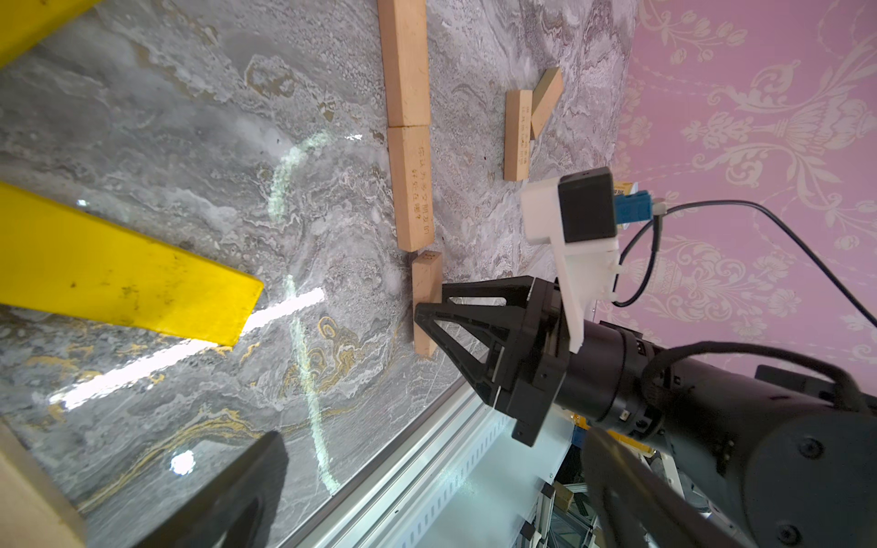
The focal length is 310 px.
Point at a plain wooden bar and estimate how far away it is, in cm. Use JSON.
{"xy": [406, 139], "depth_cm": 18.7}
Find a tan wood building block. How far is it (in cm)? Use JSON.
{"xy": [397, 82], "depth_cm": 17.6}
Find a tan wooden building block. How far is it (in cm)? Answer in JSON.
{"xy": [519, 97], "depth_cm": 27.5}
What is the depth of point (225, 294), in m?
0.131
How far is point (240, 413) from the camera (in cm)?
16.2
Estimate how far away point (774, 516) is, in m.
0.101
